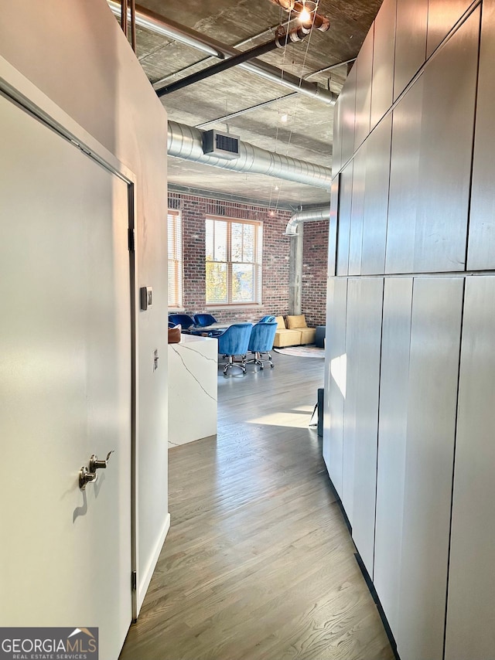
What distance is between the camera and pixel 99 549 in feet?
5.57

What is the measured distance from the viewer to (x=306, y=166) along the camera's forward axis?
6.89 m

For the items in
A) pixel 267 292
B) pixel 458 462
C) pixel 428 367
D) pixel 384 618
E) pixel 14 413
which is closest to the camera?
pixel 14 413

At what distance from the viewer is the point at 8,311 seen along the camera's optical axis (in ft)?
3.32

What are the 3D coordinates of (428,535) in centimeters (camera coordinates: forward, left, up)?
(165, -67, -76)

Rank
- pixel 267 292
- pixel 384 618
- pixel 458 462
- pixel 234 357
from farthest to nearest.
pixel 267 292
pixel 234 357
pixel 384 618
pixel 458 462

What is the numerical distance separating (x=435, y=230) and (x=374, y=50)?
155cm

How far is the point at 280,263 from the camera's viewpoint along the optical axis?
38.8 feet

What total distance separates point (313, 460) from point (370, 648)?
2.20m

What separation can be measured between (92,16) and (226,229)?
906 cm

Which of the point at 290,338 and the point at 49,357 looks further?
the point at 290,338

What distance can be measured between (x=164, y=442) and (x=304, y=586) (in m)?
1.19

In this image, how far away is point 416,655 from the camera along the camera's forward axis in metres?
1.74

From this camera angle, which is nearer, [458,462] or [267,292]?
[458,462]

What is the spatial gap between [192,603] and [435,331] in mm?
1877

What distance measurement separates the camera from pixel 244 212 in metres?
10.8

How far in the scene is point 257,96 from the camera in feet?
16.0

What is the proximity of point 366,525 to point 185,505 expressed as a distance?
1.41m

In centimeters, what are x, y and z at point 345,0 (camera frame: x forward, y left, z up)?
(309, -68, 230)

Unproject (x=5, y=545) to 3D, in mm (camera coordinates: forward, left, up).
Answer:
(1030, 562, -501)

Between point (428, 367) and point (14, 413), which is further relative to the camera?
point (428, 367)

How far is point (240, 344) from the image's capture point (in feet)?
26.7

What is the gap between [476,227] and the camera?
52.0 inches
